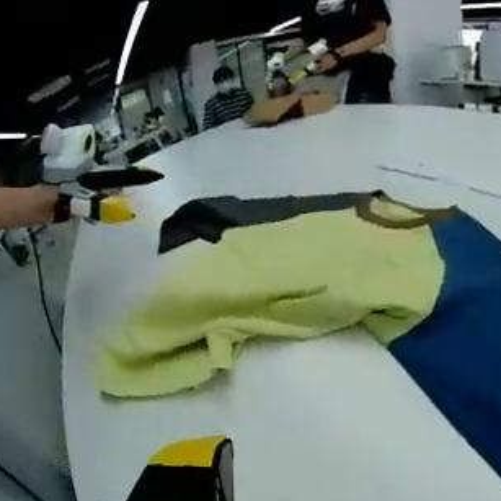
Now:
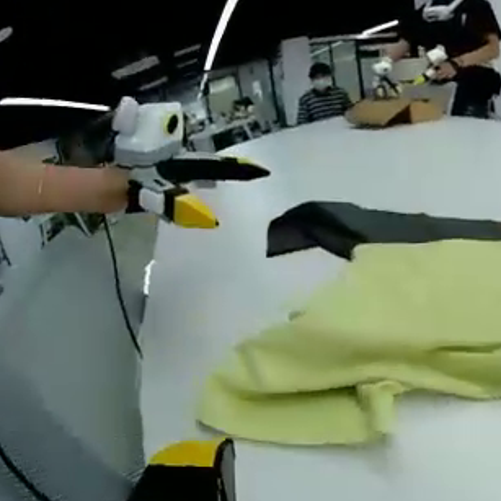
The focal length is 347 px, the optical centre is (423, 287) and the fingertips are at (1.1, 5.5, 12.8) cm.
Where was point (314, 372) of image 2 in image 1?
[175, 332]
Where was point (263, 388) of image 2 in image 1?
[140, 352]
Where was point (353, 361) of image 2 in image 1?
[206, 319]
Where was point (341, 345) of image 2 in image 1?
[197, 307]
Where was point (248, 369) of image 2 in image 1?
[132, 340]
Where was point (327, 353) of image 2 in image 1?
[186, 315]
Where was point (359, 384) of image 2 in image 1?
[207, 336]
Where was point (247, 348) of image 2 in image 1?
[131, 323]
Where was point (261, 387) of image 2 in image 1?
[138, 351]
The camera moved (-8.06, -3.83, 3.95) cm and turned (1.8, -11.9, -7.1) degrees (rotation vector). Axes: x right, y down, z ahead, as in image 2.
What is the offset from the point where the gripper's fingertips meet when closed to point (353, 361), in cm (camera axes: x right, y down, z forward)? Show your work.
In image 1: (206, 319)
Lens distortion: too large to triangulate
Depth by eye ≈ 23.6 cm
Right of the camera ≈ -4.9 cm
Down from the camera ≈ 5.2 cm
From the fingertips = (right, down, depth) - fingertips = (-4.9, 5.2, 23.6) - (1.1, 5.5, 12.8) = (-6.0, -0.3, 10.8) cm
Would closing now pinch that exact spot? no
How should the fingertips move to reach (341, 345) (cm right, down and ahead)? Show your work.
In image 1: (197, 307)
Lens distortion: too large to triangulate
Depth by eye ≈ 23.5 cm
Right of the camera ≈ -5.7 cm
Down from the camera ≈ 4.0 cm
From the fingertips = (right, down, depth) - fingertips = (-5.7, 4.0, 23.5) - (1.1, 5.5, 12.8) = (-6.8, -1.5, 10.7) cm
Would closing now pinch that exact spot? no
